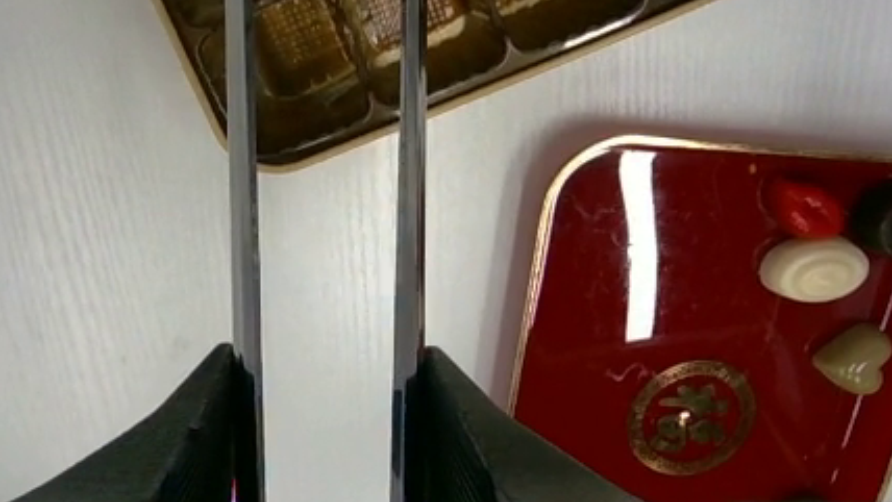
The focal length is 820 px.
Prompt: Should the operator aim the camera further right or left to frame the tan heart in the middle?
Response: right

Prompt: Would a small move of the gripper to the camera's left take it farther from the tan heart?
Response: yes

